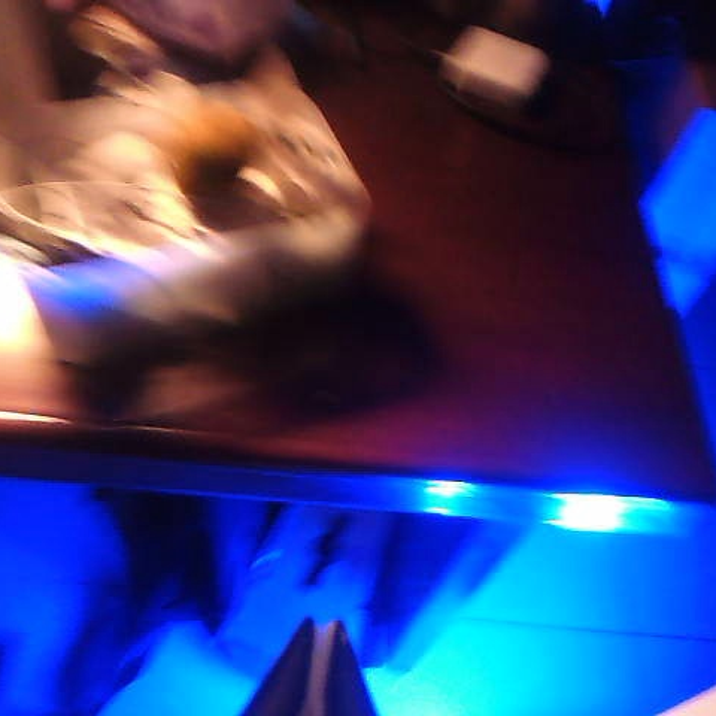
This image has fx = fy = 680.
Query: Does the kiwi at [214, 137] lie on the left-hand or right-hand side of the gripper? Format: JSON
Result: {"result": "left"}
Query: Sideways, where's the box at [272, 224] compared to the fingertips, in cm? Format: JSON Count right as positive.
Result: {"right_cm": -6.9}
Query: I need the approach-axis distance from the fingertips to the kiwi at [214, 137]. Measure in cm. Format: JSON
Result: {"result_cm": 38.4}
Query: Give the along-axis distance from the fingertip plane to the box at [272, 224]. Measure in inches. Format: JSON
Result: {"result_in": 14.0}
